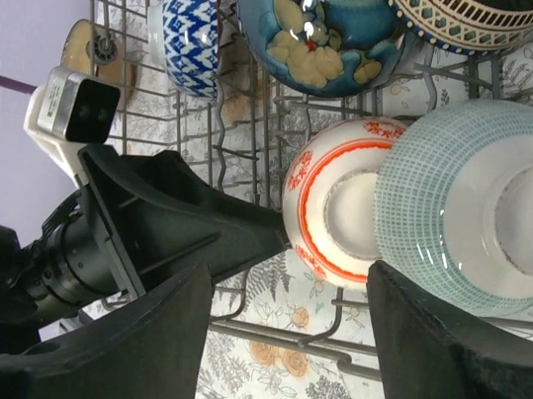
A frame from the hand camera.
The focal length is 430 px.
[request] How far away is the dark blue bowl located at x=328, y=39 from the hand's fingertips, in cm? Digits only.
[reply] 14.8
